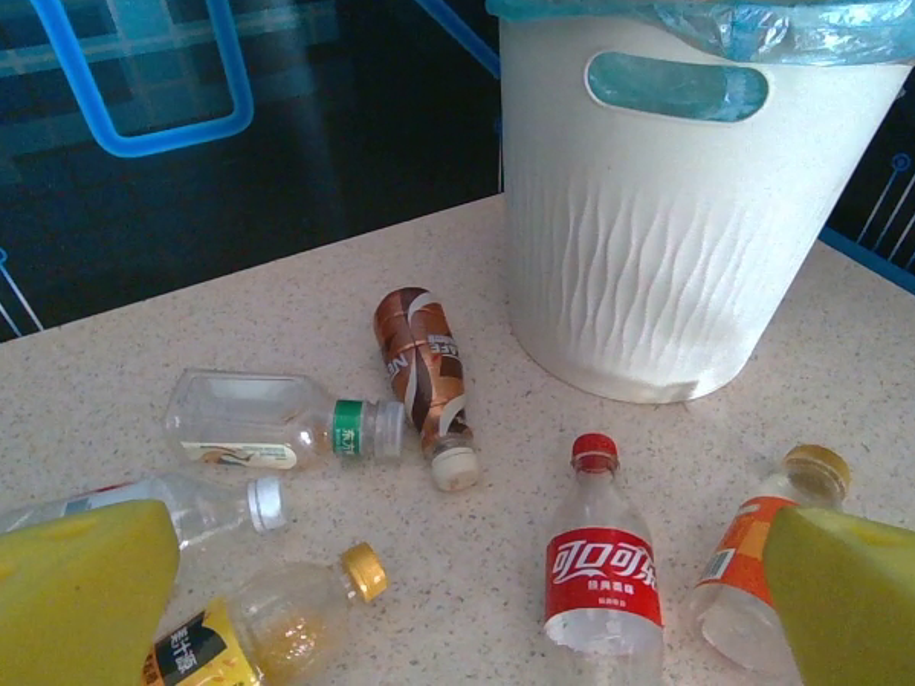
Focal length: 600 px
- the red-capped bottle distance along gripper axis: 0.145 m
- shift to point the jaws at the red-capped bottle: Right by 0.071 m / down by 0.192 m
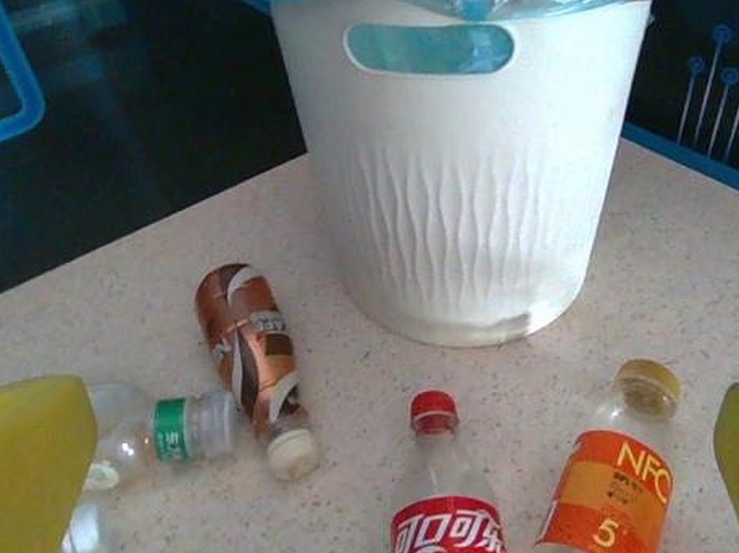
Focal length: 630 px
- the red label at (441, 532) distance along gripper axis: 0.137 m
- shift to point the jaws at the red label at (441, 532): Right by 0.021 m / down by 0.232 m
